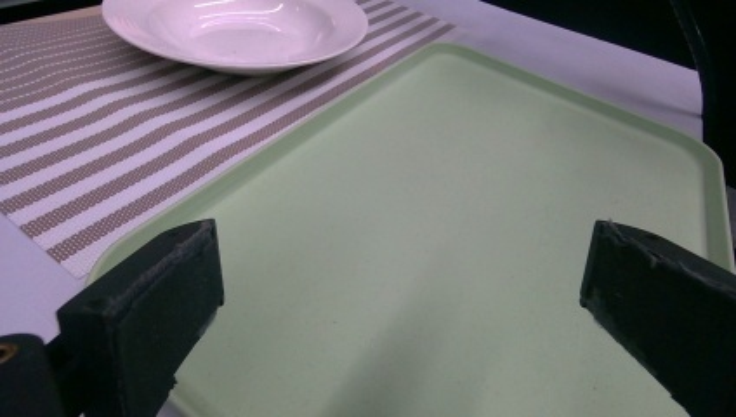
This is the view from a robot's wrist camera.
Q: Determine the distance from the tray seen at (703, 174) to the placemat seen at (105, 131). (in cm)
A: 43.9 cm.
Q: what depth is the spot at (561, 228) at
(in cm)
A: 23.7 cm.
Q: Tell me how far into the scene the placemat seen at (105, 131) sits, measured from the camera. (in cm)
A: 24.3 cm.
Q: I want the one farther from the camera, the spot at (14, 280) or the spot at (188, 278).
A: The spot at (14, 280).
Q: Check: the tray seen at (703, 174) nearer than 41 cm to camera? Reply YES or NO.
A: YES.
